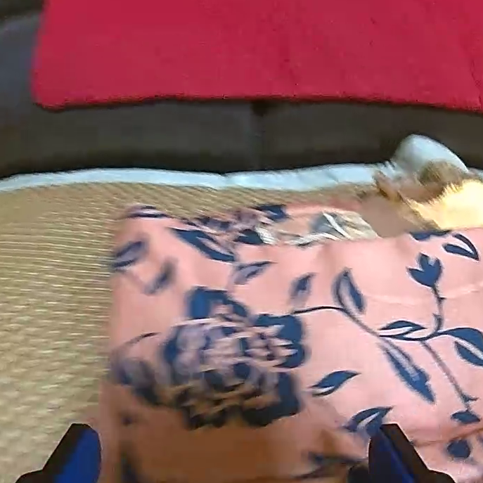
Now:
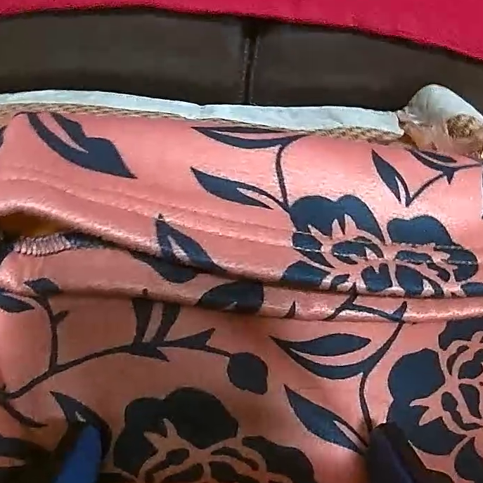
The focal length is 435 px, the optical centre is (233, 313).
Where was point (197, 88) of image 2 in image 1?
[219, 160]
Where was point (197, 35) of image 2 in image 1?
[213, 117]
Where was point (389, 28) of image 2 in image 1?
[371, 92]
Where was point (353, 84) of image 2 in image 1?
[347, 145]
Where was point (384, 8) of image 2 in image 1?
[365, 75]
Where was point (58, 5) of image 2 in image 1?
[98, 97]
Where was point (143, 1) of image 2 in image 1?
[167, 91]
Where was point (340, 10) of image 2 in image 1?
[329, 83]
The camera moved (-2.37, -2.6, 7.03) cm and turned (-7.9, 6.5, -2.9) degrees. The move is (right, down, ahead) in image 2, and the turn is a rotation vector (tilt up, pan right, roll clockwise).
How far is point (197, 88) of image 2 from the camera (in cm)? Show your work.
Match in image 1: (219, 160)
Lens distortion: too large to triangulate
Depth ≈ 33.8 cm
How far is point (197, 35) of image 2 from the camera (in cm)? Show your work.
Match in image 1: (213, 117)
Lens distortion: too large to triangulate
Depth ≈ 30.8 cm
